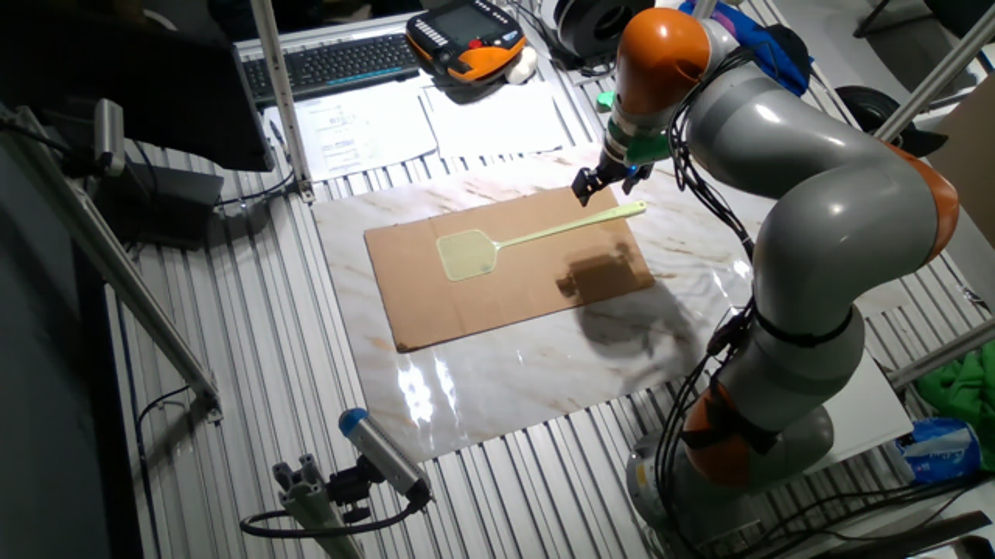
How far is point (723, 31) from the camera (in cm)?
100.9
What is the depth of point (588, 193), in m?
1.285
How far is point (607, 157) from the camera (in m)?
1.211
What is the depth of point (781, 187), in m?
0.850
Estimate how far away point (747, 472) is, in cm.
95.7
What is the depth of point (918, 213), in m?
0.710
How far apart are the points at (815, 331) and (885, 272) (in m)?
0.100
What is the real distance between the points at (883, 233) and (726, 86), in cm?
27.5
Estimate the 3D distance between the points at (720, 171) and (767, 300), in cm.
17.7
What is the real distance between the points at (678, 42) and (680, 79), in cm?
5.2
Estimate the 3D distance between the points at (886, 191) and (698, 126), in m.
0.245
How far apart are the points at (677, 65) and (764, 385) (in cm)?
44.1
